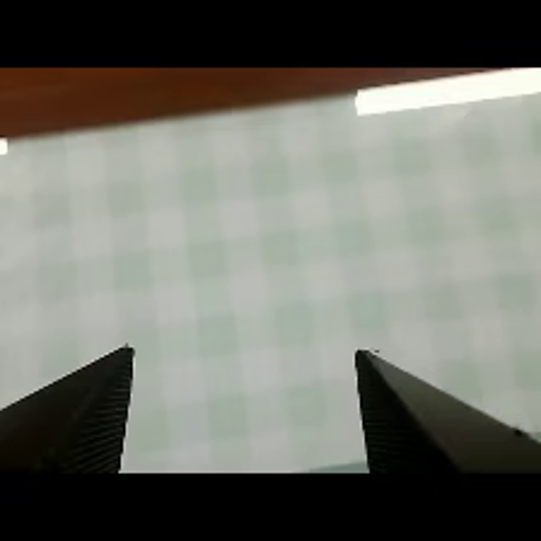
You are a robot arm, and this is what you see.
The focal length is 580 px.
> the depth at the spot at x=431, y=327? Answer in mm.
Somewhere near 596 millimetres.
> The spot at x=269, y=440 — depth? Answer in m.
0.562 metres, roughly.
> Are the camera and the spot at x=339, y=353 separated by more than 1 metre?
No
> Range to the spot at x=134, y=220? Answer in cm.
61.6 centimetres, roughly.
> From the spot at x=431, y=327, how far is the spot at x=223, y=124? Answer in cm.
I get 31.4 centimetres.
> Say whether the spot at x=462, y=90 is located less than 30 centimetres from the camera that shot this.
No
